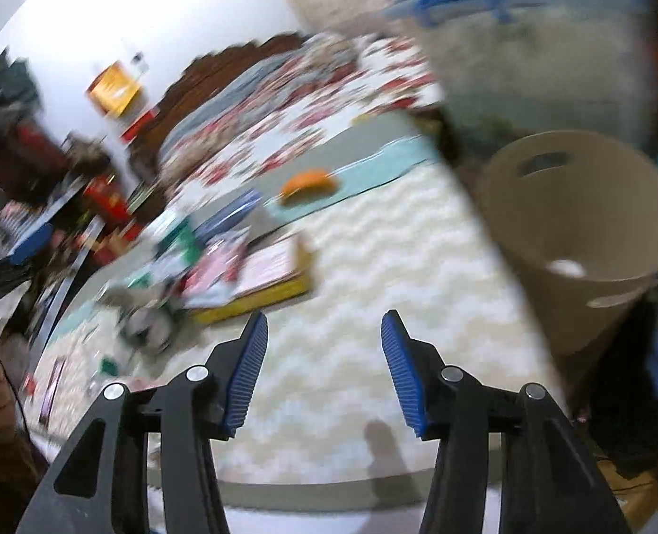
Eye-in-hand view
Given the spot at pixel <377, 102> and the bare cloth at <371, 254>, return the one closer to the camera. Comparing the spot at pixel <377, 102> with the bare cloth at <371, 254>, the nearer to the camera is the bare cloth at <371, 254>.
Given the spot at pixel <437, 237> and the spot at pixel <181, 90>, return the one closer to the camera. Comparing the spot at pixel <437, 237> with the spot at pixel <181, 90>, the nearer to the camera is the spot at pixel <437, 237>.
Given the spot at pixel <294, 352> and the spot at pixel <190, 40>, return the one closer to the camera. Comparing the spot at pixel <294, 352> with the spot at pixel <190, 40>, the nearer to the camera is the spot at pixel <294, 352>.
